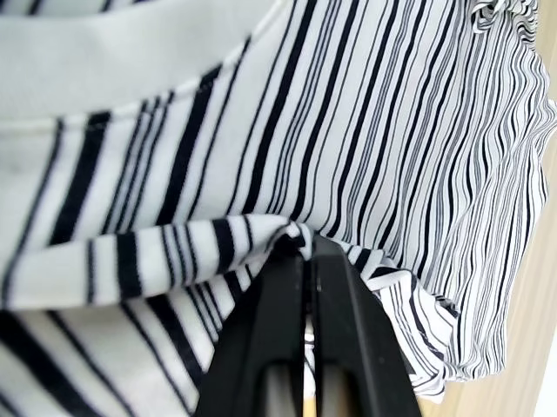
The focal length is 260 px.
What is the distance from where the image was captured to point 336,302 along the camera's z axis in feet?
0.206

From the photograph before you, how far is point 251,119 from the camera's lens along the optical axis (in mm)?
96

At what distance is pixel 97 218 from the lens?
7.7 cm

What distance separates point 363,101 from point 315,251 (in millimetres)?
89

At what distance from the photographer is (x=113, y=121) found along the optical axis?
2.96 inches

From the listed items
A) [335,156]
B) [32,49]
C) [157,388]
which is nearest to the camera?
[32,49]

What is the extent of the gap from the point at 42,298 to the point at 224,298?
4.8 centimetres

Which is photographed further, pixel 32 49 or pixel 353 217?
pixel 353 217

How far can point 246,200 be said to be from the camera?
0.318 ft

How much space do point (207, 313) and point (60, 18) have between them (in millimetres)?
91

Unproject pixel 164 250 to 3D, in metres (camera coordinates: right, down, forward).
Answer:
(-0.037, 0.008, 0.080)

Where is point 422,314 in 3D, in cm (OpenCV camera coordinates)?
(8.1, 5.4, 15.8)

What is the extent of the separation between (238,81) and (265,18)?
2.7 cm

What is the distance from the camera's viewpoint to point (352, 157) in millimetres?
132

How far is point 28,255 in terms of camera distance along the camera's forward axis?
70 mm

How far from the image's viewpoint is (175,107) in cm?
8.2

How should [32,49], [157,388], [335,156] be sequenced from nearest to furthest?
[32,49], [157,388], [335,156]

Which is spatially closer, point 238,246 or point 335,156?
point 238,246

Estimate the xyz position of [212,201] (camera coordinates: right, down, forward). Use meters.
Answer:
(-0.025, -0.008, 0.090)

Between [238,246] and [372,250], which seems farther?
[372,250]

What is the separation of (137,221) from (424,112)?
0.545 feet

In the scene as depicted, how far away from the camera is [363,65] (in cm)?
12.5
